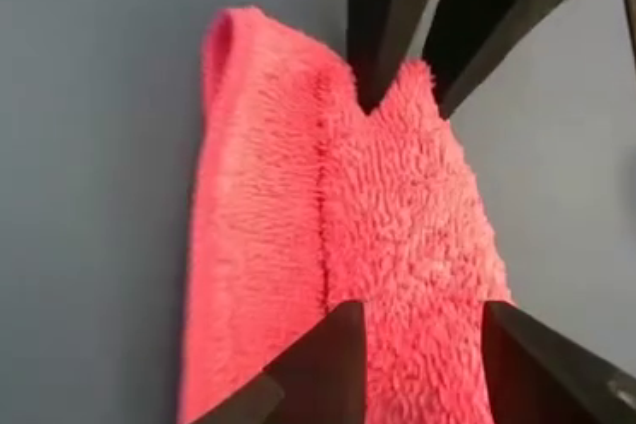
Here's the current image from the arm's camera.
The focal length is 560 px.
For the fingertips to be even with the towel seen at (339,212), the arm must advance 0.033 meters.
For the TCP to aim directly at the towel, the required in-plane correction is 0.018 meters left and 0.013 meters up.
